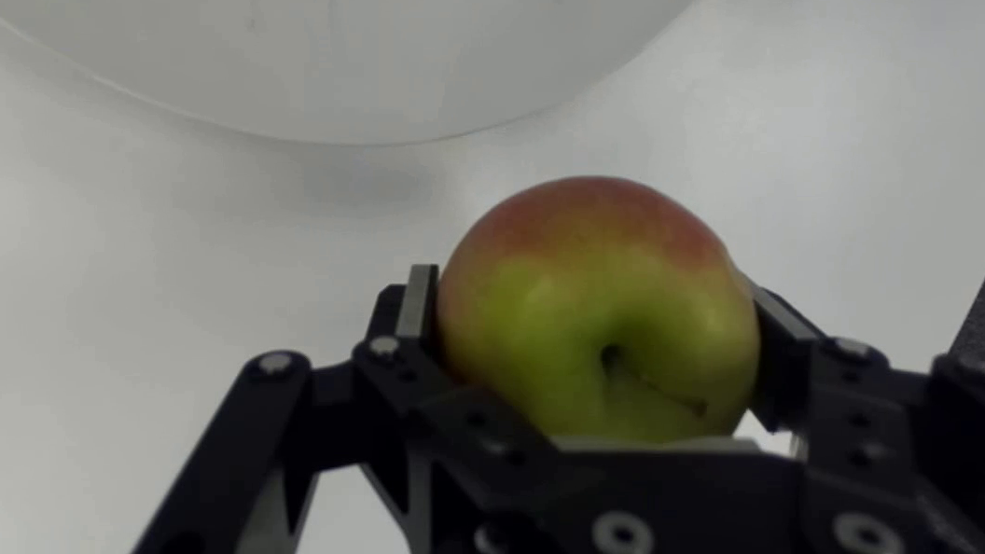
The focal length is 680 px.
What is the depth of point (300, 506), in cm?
11.6
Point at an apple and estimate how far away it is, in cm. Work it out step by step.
Location: (594, 304)
Edge pixels: (438, 310), (755, 310)
Size in the image = 755 - 438 = 317 px
Actual size ≈ 6.1 cm
Depth = focal length * actual size / size in the image = 680 * 6.1 / 317 = 13.1 cm
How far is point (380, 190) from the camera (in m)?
0.21
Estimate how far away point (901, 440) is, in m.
0.10
